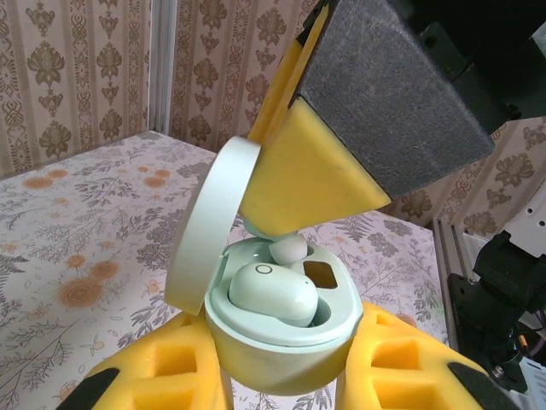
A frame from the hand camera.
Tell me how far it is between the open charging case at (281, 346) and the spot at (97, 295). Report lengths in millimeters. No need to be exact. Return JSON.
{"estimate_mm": 372}
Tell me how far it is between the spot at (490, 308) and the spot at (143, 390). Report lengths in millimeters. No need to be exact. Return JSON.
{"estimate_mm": 498}
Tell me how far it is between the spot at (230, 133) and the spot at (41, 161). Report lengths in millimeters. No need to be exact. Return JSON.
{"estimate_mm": 407}
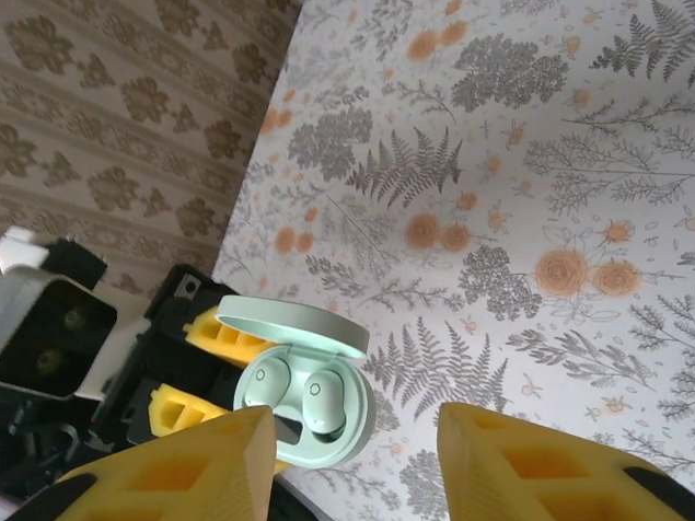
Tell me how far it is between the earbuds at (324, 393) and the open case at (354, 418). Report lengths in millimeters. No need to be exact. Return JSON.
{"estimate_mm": 13}
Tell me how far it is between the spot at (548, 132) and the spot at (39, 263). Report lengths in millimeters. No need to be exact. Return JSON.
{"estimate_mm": 405}
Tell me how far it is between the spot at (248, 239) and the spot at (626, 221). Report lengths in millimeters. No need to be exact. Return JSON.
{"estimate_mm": 489}
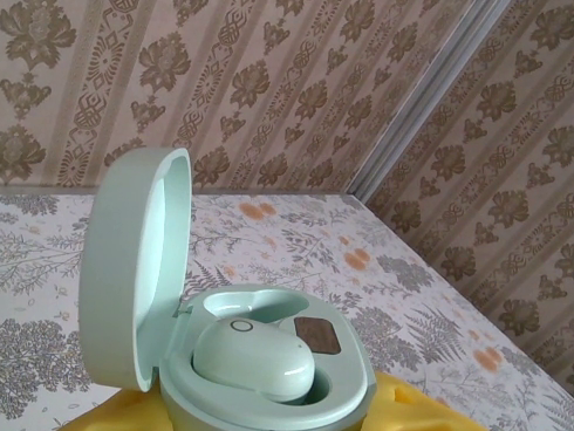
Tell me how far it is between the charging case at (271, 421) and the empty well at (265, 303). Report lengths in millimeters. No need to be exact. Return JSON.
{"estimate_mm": 43}
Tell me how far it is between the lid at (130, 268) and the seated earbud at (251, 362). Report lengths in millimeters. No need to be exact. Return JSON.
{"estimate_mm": 26}
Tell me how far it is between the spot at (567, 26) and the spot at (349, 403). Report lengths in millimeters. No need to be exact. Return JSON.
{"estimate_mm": 909}
